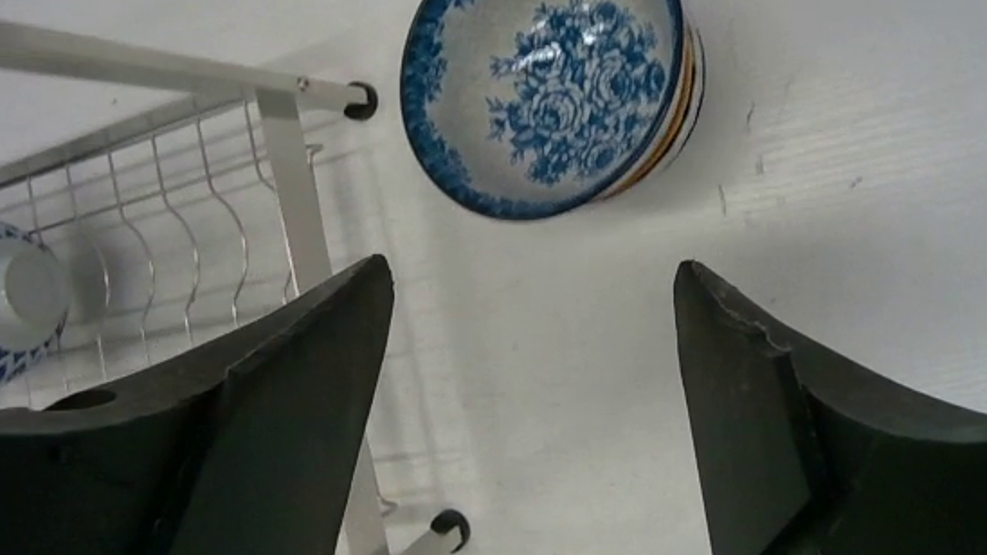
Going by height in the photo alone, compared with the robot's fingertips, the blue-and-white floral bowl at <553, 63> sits higher.
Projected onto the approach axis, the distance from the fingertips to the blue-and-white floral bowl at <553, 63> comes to 0.15 m.
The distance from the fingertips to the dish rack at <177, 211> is 0.43 m.
